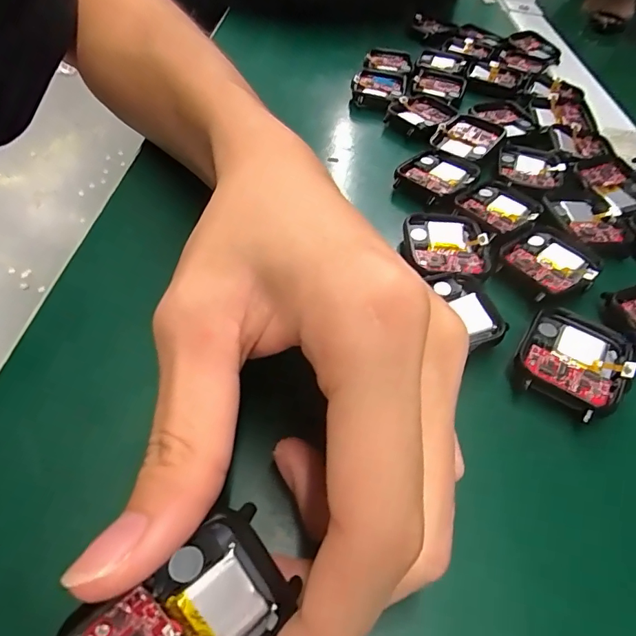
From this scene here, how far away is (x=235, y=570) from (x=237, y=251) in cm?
7.8

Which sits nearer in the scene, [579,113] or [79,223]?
[579,113]

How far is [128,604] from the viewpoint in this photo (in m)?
0.09

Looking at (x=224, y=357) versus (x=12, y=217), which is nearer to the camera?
(x=224, y=357)

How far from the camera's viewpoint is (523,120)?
0.30 m

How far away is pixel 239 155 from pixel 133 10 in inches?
7.05

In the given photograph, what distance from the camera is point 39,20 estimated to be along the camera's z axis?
9.63 inches

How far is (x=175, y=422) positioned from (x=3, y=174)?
1.65m

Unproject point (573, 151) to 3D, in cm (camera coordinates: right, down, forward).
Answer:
(15.9, -10.3, 27.5)

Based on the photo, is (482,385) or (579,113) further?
(579,113)

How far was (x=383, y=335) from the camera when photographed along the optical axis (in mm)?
90

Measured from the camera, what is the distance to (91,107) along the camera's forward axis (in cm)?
150.0

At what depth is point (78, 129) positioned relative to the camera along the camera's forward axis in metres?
1.53

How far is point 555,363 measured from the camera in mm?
171

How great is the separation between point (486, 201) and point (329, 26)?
0.936 ft

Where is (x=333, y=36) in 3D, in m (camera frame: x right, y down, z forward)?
(0.014, -0.259, 0.405)

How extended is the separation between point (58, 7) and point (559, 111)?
0.33 metres

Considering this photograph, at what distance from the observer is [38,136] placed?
1.53 metres

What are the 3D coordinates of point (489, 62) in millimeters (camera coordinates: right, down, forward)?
(138, -205, 355)

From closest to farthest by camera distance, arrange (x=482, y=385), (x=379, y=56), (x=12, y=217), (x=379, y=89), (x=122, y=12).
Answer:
(x=482, y=385)
(x=122, y=12)
(x=379, y=89)
(x=379, y=56)
(x=12, y=217)

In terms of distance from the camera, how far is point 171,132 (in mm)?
209

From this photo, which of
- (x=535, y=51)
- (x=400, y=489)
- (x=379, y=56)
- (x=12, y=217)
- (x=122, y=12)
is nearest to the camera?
(x=400, y=489)

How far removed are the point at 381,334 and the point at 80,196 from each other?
5.172 feet
